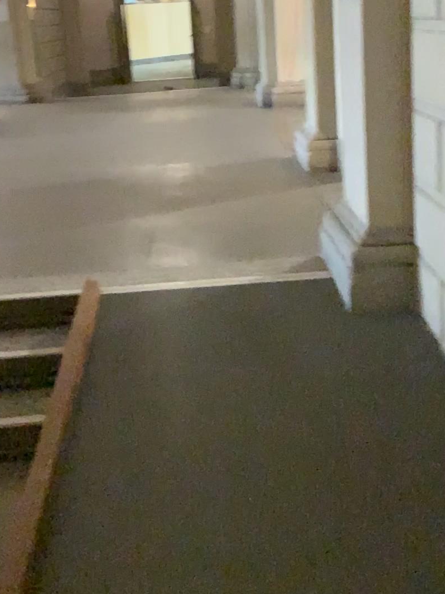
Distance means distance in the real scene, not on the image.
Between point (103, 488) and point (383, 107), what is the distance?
1.71 m

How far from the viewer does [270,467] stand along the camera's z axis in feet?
8.38

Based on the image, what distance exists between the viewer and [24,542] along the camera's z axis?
7.36ft

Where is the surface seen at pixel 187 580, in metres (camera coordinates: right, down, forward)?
(-0.08, 0.65, 2.16)

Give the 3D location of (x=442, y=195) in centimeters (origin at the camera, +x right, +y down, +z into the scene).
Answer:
(71, -33, 287)

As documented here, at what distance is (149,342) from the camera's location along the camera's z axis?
10.9 ft

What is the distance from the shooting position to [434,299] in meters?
3.15

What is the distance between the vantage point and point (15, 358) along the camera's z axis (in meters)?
3.63

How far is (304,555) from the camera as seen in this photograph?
7.26 feet

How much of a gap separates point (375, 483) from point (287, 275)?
5.02 feet

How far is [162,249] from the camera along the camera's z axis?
430cm

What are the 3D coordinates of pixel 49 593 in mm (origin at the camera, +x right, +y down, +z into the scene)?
(-400, 678, 2154)

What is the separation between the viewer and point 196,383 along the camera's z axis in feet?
9.90

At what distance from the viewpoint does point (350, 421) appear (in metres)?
2.74
